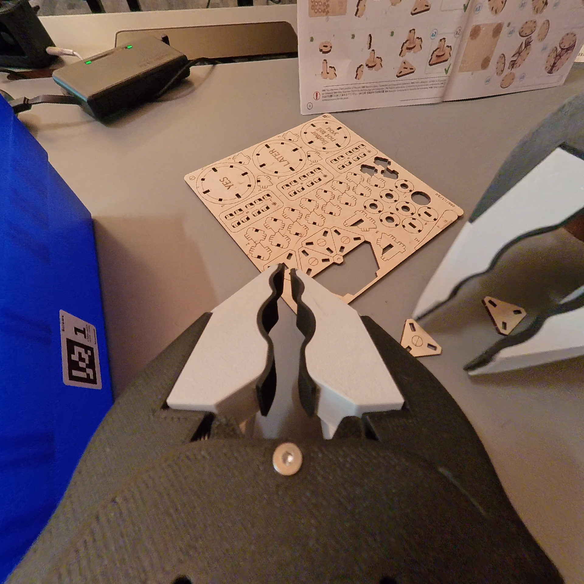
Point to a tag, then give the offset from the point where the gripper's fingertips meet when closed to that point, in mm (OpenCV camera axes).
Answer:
[81,353], offset (-115, 48, -19)

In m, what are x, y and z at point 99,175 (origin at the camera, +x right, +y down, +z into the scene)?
(-0.180, -0.109, 0.229)

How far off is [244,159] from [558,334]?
0.858 feet

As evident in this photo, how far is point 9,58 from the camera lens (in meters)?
0.291

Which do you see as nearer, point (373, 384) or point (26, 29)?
point (373, 384)

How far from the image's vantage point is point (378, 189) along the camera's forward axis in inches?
9.11

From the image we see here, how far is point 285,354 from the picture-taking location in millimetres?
165

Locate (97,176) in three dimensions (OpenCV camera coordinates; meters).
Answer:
(-0.181, -0.108, 0.228)

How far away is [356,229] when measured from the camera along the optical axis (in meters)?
0.210

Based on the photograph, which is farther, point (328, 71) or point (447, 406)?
point (328, 71)

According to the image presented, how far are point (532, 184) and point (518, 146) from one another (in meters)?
0.019

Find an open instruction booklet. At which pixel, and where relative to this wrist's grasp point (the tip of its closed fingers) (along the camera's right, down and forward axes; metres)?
(411,63), offset (0.131, -0.237, 0.117)

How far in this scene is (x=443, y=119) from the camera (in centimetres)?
28.6

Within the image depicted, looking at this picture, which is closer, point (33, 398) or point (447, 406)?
point (447, 406)

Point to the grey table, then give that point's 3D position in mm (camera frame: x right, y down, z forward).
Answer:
(158, 151), at (-134, -141, 246)

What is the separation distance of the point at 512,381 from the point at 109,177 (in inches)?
14.28

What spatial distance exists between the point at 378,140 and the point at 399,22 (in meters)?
0.110

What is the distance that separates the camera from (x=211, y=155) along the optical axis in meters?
0.247

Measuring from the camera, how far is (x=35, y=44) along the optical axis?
286mm

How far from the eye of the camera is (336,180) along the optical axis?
0.235 metres
